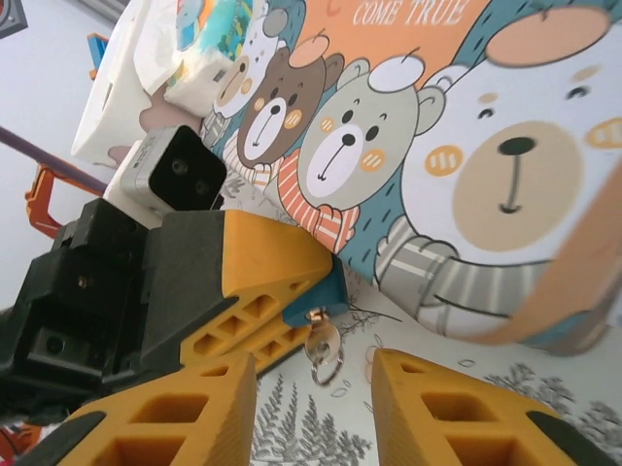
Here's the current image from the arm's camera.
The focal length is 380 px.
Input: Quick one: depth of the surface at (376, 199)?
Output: About 95 millimeters
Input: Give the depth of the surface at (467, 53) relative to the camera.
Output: About 87 millimeters
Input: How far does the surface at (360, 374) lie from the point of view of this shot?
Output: About 171 millimeters
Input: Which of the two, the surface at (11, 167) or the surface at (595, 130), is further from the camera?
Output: The surface at (11, 167)
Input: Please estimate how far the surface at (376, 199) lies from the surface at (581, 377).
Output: About 85 millimeters
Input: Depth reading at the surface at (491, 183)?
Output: About 75 millimeters
